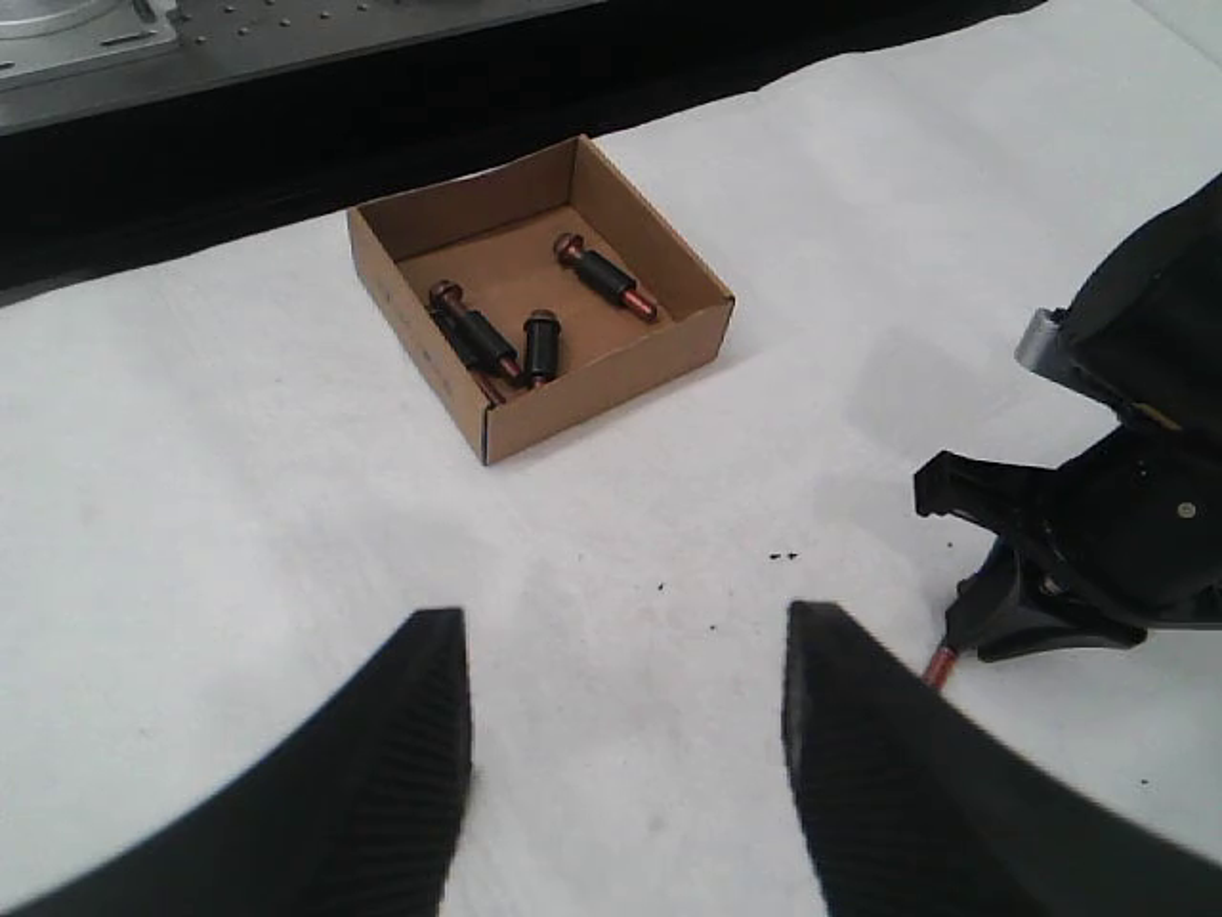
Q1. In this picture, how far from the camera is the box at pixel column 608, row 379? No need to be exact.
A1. 47 cm

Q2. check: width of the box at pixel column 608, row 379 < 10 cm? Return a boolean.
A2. False

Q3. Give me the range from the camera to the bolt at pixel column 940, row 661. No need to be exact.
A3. 43 cm

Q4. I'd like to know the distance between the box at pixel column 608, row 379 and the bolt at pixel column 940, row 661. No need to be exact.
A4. 20 cm

